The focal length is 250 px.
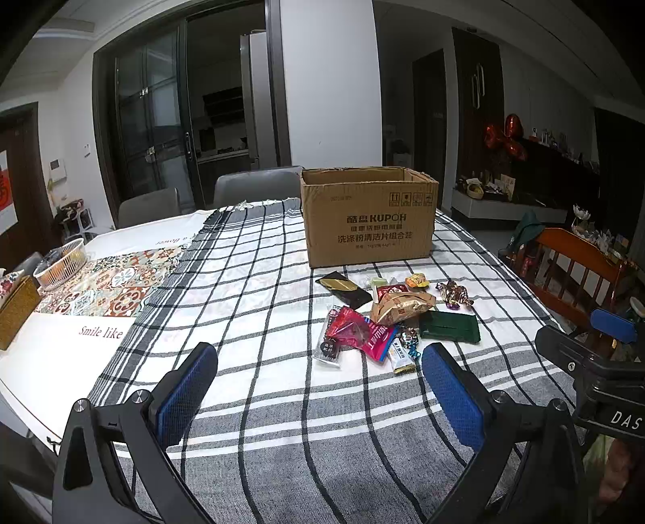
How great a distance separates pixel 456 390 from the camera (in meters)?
0.072

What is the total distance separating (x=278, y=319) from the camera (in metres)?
0.341

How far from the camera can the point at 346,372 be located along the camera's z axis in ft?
0.857

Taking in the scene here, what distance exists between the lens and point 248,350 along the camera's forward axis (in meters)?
0.295

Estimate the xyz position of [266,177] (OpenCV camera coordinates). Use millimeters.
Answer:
(-203, -364, 873)

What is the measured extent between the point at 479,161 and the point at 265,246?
8.902ft

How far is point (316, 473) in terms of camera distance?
0.166 metres

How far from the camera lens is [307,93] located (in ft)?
4.022

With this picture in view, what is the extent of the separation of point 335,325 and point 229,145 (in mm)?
3924

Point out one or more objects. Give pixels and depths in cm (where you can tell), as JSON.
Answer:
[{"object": "patterned runner", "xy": [109, 282], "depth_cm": 46.2}, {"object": "white basket", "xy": [61, 264]}, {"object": "gold-brown bag", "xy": [401, 306], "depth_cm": 28.2}, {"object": "open cardboard box", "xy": [369, 218], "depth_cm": 39.5}, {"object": "checked tablecloth", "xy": [250, 306], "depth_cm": 36.7}, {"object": "dark green pack", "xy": [450, 327], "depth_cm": 28.7}]

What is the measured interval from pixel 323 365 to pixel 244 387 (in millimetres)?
93

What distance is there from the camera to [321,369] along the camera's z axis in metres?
0.267

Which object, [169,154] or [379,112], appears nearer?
[379,112]

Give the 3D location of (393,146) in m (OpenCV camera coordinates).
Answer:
(1.147, -1.991, 3.367)

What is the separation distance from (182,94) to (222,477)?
6.428ft

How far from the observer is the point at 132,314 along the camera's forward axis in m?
0.359

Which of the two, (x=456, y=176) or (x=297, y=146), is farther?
(x=456, y=176)

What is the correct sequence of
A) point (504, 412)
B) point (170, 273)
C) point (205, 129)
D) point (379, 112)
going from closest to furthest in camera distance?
point (504, 412) → point (170, 273) → point (379, 112) → point (205, 129)
